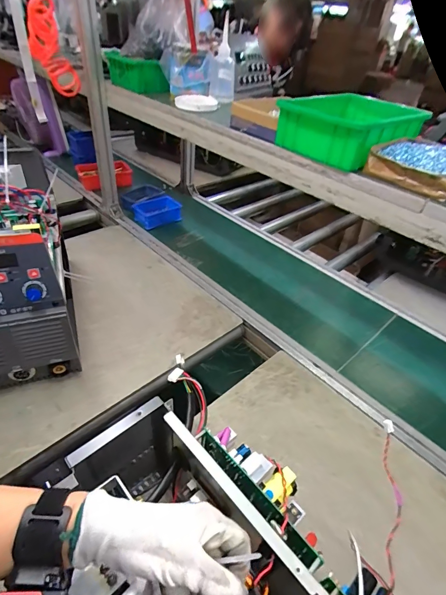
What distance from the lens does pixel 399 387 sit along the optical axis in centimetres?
73.2

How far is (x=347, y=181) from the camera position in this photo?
21.77 inches

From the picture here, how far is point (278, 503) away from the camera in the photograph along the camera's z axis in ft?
1.22

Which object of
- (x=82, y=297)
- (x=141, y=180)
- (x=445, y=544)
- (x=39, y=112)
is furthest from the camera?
(x=141, y=180)

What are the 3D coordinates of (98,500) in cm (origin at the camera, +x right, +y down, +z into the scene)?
(-10.4, 16.9, 28.0)

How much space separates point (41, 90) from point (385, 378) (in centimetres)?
133.7

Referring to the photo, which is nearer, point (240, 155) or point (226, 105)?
point (240, 155)

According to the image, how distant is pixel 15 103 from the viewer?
1313mm

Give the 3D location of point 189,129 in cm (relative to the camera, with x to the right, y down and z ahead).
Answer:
(-8.3, -41.2, 82.6)

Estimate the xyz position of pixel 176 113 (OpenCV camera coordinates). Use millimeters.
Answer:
(-108, -432, 789)

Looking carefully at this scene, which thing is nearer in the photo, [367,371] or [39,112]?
[367,371]

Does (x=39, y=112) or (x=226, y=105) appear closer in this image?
(x=226, y=105)

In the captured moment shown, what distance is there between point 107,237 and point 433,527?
1.01m

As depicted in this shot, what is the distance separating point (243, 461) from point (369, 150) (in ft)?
1.64

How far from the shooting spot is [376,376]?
74.8 centimetres

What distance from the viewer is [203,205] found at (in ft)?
4.25

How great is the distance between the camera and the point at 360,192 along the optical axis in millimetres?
551

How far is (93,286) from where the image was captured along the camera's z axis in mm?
851

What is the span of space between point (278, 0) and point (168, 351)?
197.2 cm

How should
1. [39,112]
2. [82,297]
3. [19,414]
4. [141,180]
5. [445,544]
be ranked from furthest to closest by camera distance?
[141,180], [39,112], [82,297], [19,414], [445,544]

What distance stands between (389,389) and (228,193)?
106.1 centimetres

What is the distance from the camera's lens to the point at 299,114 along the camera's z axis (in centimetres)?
57.2

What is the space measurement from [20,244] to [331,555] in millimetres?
631
